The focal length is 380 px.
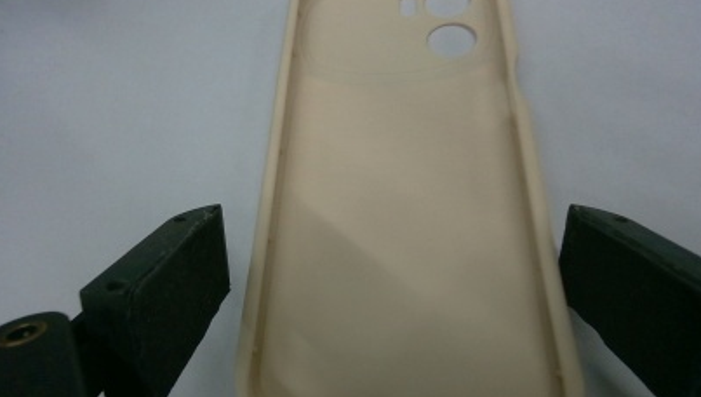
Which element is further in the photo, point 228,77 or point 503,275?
point 228,77

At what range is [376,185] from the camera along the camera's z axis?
103 millimetres

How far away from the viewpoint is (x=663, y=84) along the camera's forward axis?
11.9 cm

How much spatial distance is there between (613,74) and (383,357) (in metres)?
0.12

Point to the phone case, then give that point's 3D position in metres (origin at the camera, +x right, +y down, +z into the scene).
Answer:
(407,204), at (0.015, 0.002, 0.099)

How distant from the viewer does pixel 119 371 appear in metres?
0.06

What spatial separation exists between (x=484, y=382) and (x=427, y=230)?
3.6cm

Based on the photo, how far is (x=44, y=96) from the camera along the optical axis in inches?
6.28

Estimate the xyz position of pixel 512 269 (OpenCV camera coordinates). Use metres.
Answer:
(0.039, 0.017, 0.089)

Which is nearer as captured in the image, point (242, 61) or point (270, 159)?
point (270, 159)

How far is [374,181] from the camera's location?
103mm

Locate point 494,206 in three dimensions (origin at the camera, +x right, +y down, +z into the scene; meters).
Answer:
(0.037, 0.002, 0.096)

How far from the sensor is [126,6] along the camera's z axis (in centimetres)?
17.7

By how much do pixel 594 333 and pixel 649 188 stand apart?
0.172 feet

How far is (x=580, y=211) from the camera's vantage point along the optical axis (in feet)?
0.25

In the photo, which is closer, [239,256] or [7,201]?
[239,256]

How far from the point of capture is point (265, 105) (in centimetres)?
13.9
